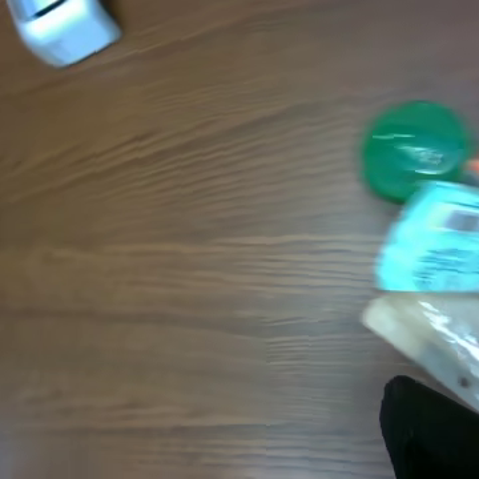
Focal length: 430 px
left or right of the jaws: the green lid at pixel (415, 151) Right.
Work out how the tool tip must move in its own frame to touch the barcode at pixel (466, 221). Right: 162 mm, down: 21 mm, forward: 152 mm.
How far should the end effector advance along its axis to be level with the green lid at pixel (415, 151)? Approximately 196 mm.
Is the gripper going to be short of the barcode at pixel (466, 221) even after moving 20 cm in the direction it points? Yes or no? No.
